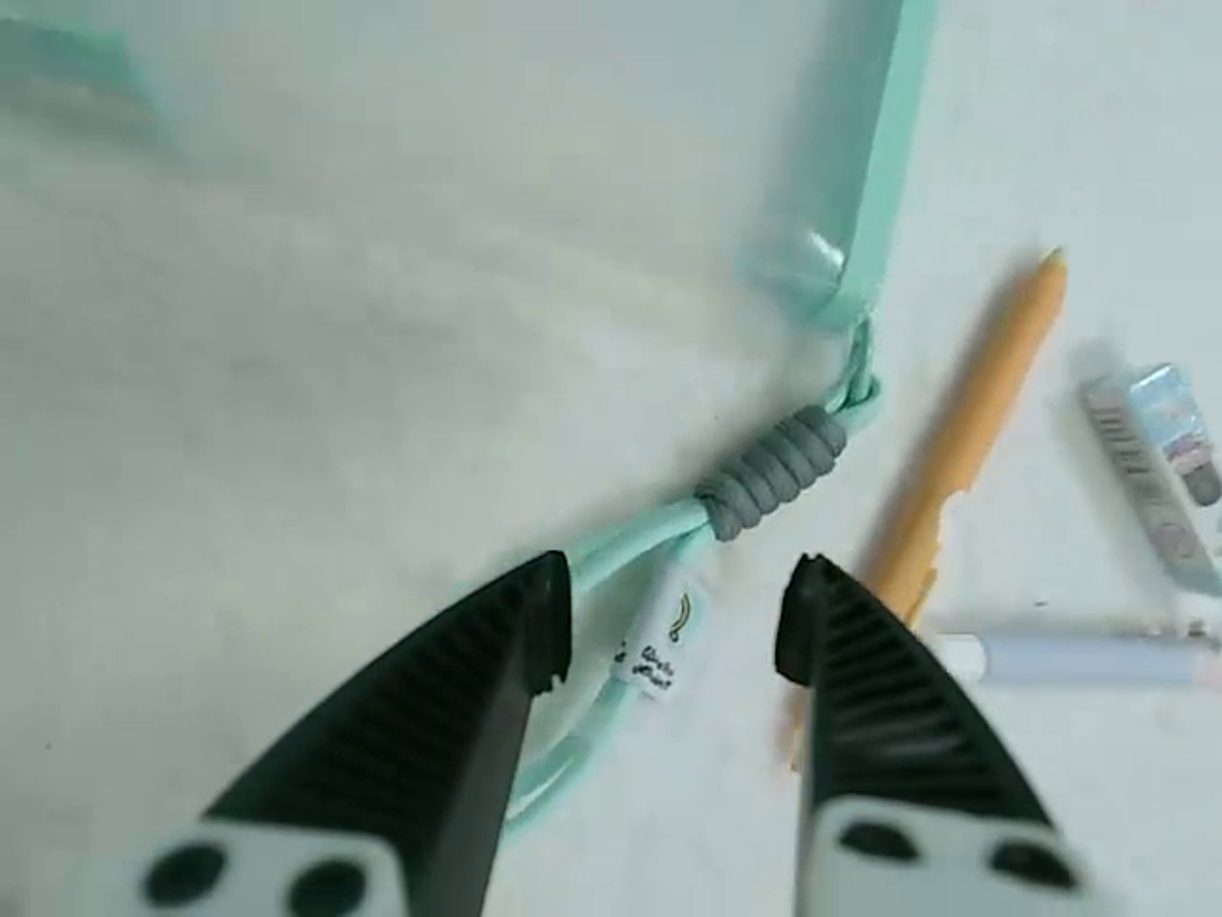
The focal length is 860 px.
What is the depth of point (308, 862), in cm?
7.5
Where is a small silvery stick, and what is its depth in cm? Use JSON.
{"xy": [1163, 469], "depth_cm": 21.7}
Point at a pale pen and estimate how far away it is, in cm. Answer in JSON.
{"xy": [1079, 660], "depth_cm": 21.7}
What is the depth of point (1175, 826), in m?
0.225
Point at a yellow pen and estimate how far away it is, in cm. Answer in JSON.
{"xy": [965, 449], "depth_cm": 21.3}
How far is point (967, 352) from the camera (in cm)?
22.0
